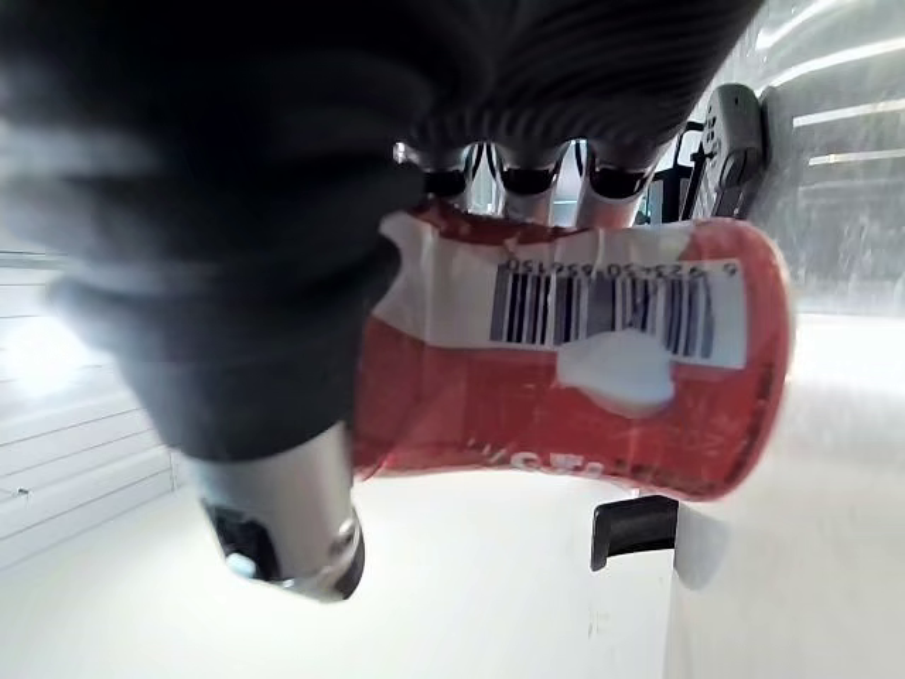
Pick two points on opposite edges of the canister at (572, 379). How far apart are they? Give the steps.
True span ≈ 5.2 cm
Opposite edges: (566, 473), (584, 229)
Apparent span = √((584 − 566)² + (473 − 229)²) = 245 px
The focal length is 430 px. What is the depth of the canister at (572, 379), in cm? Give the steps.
Depth = focal length × true span ÷ apparent span = 430 × 5.2 ÷ 245 = 9.1 cm
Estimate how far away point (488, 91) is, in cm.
6.6
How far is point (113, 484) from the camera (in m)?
1.658
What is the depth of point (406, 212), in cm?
8.9
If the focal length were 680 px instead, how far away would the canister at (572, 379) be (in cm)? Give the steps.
Depth = focal length × true span ÷ apparent span = 680 × 5.2 ÷ 245 = 14.4 cm
